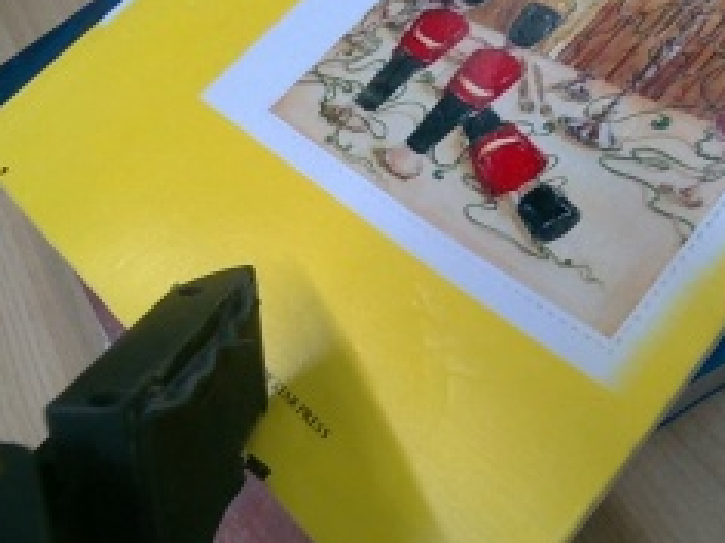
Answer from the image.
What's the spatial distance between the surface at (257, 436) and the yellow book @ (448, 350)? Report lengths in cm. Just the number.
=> 3.0
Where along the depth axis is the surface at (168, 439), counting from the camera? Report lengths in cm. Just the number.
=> 6.7
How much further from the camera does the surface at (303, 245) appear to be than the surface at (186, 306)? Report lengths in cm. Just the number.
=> 3.6
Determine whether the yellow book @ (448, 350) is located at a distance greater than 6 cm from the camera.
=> Yes.
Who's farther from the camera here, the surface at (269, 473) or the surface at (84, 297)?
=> surface at (84, 297)
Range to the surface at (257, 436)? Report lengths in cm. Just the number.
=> 9.4
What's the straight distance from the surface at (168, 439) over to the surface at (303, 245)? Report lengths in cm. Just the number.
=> 5.7
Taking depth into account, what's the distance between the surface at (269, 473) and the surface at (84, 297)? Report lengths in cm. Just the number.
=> 13.7
